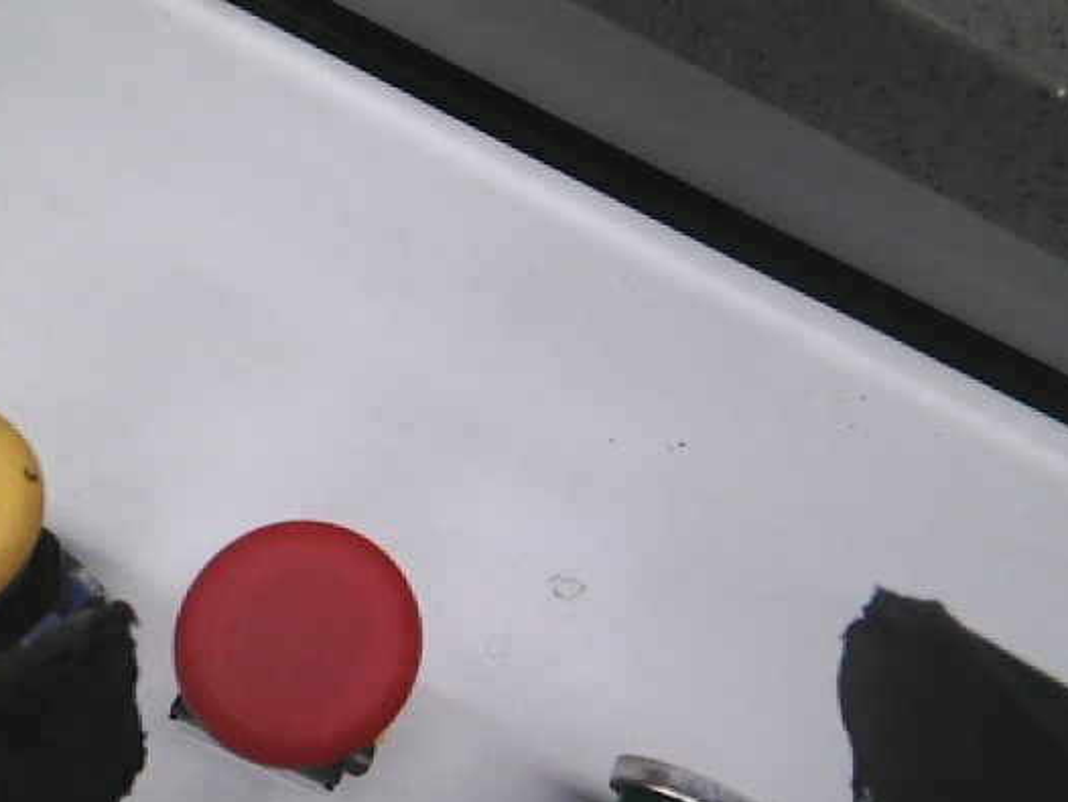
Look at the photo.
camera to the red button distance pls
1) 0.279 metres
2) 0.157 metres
2
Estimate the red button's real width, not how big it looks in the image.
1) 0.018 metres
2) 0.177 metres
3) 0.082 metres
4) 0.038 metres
4
